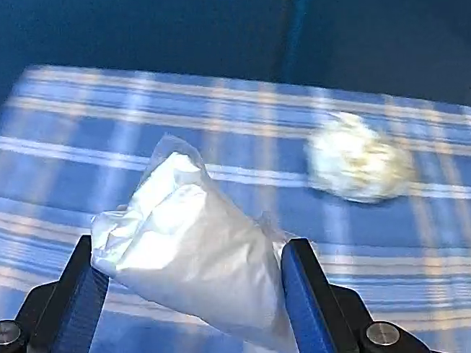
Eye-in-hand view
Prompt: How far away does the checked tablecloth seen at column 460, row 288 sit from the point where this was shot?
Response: Roughly 23.9 cm.

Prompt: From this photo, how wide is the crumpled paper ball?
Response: 5.0 cm wide.

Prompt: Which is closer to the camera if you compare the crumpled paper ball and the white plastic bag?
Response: The white plastic bag, it seems.

